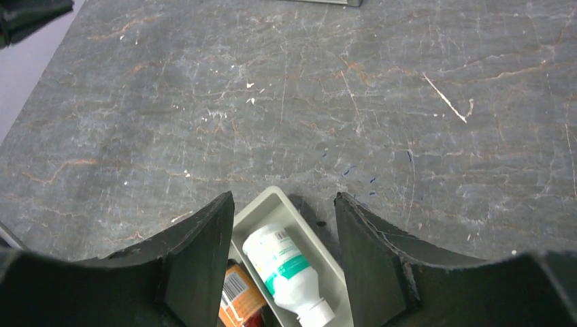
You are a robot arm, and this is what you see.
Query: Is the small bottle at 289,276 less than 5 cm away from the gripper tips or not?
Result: no
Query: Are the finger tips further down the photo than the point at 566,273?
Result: no
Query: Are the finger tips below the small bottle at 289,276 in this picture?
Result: no
